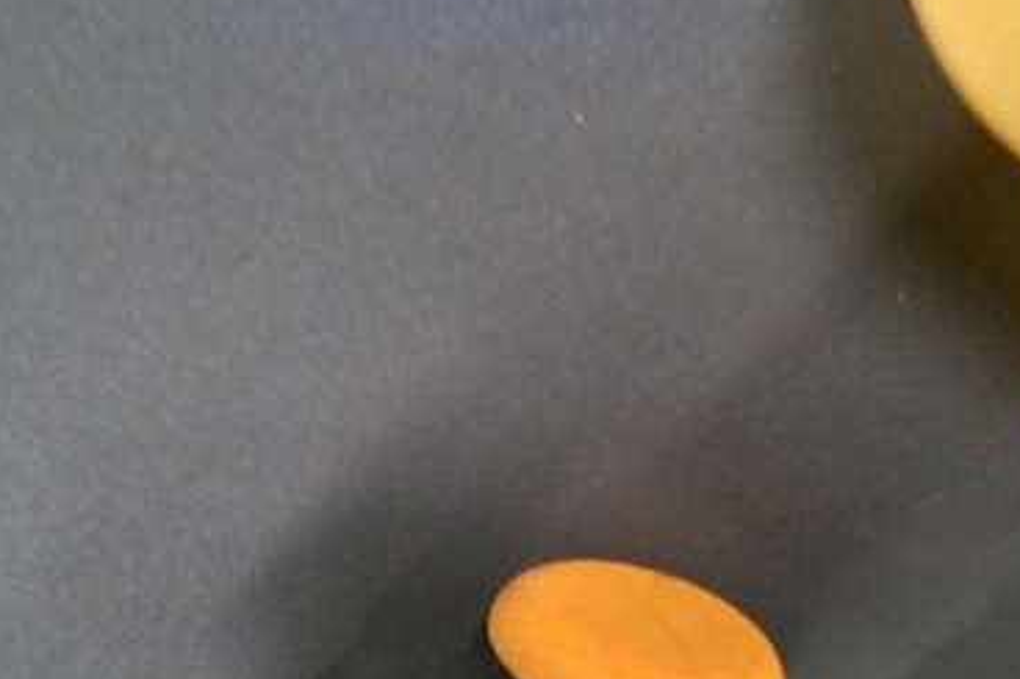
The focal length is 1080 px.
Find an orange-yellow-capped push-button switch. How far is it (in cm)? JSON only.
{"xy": [641, 660], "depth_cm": 13.5}
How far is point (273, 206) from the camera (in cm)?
13.9
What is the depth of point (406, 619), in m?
0.16
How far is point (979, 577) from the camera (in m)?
0.16
